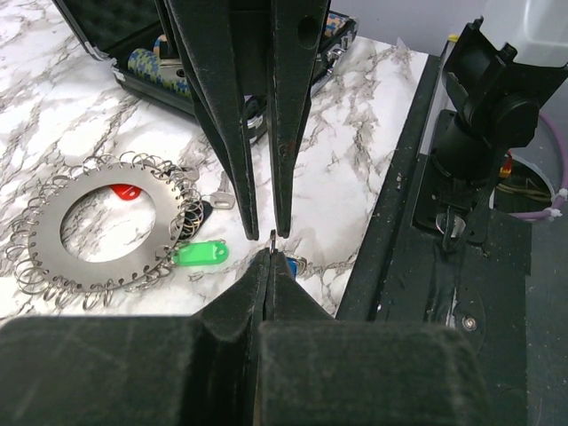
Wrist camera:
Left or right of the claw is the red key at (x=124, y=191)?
left
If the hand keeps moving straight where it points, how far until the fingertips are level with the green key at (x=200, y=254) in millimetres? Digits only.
92
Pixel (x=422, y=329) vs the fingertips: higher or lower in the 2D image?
lower
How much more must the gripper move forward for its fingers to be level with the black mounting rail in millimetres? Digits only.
88
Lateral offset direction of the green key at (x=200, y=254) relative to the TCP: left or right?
left
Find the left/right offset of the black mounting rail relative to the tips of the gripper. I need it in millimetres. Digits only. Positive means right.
169
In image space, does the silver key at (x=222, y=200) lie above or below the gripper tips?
above
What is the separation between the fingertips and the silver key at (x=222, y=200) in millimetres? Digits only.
212
